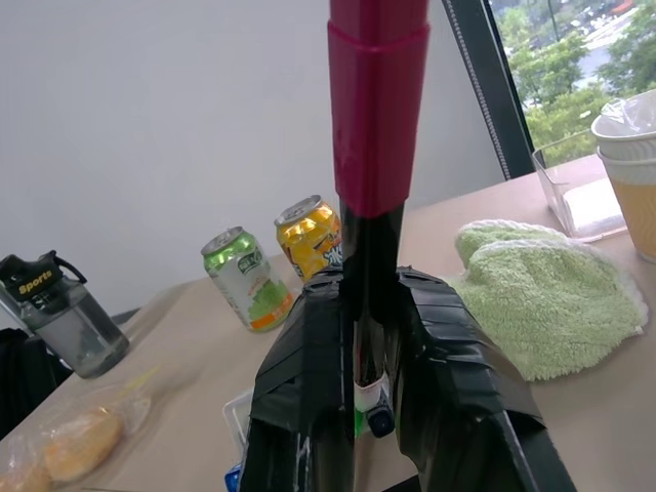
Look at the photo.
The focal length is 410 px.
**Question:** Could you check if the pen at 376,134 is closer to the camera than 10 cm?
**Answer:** Yes

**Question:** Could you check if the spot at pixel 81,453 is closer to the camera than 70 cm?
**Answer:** Yes

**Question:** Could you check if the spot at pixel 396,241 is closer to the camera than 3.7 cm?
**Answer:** No

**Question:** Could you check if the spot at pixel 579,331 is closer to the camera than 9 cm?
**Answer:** No

